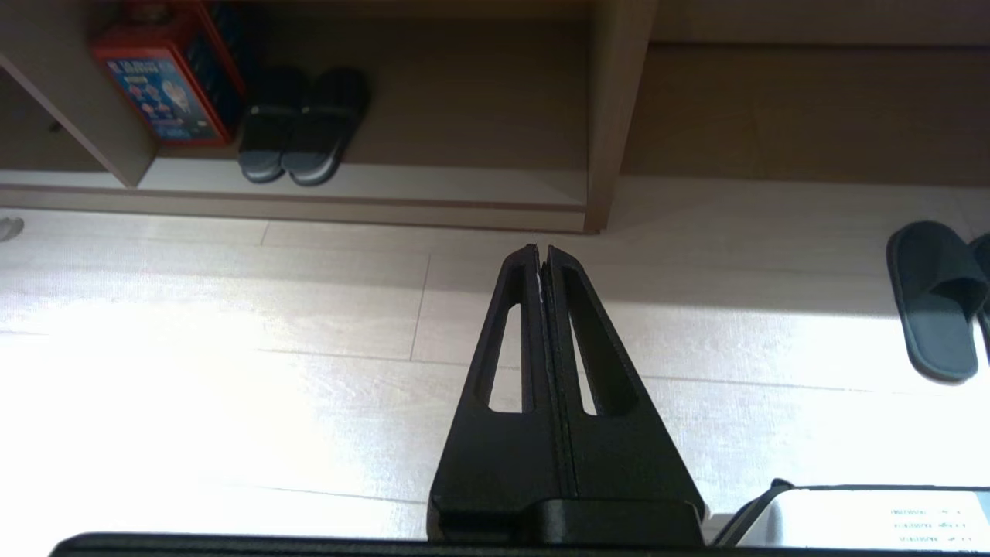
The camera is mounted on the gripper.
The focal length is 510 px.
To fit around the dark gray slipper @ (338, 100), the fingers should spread 96mm.
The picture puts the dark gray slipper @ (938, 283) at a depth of 729mm.
